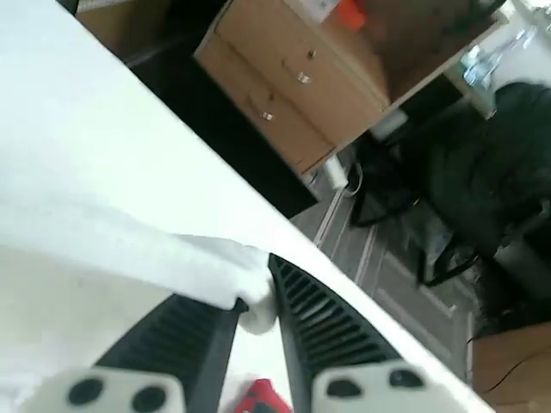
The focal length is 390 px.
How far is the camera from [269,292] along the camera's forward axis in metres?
0.12

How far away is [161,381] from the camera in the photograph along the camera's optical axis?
0.07 m

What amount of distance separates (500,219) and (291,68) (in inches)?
40.32

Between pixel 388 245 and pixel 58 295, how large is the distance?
166.7 cm

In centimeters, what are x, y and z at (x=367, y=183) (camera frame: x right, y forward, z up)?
(39.0, 180.9, 10.8)

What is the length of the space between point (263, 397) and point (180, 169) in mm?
218

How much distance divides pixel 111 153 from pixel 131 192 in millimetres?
41

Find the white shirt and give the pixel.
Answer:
(102, 232)

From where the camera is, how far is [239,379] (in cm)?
31.3

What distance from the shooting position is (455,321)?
181.9 cm

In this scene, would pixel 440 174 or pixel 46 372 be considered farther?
pixel 440 174

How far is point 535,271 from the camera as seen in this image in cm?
167.2

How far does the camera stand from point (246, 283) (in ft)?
0.38

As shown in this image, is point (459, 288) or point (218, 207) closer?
point (218, 207)

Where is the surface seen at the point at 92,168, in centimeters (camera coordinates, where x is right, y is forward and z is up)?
(-16.0, 32.7, 3.2)

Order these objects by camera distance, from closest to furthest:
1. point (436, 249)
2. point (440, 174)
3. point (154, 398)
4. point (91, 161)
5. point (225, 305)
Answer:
point (154, 398) → point (225, 305) → point (91, 161) → point (440, 174) → point (436, 249)

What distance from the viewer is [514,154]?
1.52 meters

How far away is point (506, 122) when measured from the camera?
1.55m
